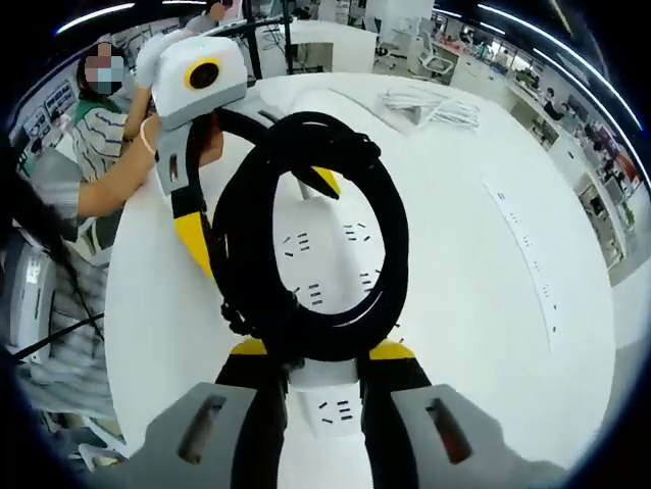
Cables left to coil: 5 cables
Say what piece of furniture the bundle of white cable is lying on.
a white table
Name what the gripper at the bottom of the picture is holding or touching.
a coiled black cable
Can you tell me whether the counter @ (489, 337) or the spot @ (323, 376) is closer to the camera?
spot @ (323, 376)
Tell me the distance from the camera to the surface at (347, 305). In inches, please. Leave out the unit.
6.0
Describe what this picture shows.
A gripper with yellow-tipped jaws is at a coil of black cable above a white table with power strips and a white cable bundle, while people stand or sit nearby in an office-like room.
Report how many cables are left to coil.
5 cables
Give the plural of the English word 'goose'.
geese
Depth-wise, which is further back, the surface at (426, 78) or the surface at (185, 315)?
surface at (426, 78)
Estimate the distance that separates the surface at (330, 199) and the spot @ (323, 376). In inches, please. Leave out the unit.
6.0
